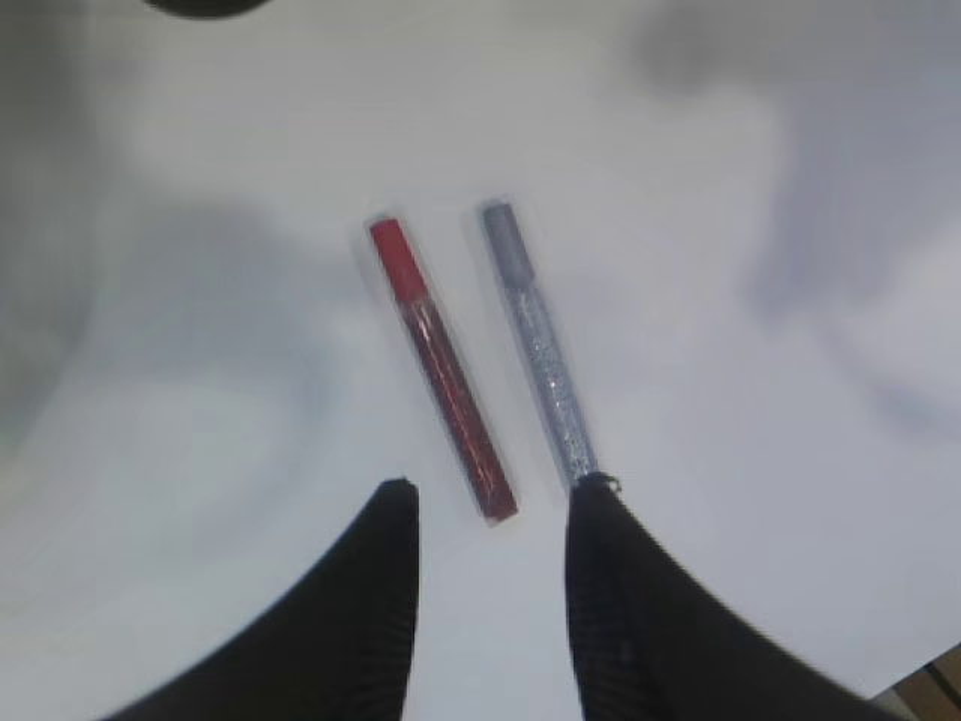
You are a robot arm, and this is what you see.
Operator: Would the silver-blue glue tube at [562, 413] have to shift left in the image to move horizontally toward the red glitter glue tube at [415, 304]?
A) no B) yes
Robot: B) yes
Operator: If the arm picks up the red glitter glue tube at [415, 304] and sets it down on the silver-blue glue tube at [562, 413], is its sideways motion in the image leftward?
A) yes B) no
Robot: B) no
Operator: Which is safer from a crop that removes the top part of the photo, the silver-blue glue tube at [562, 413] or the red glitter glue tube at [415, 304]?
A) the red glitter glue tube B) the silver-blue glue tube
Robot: B) the silver-blue glue tube
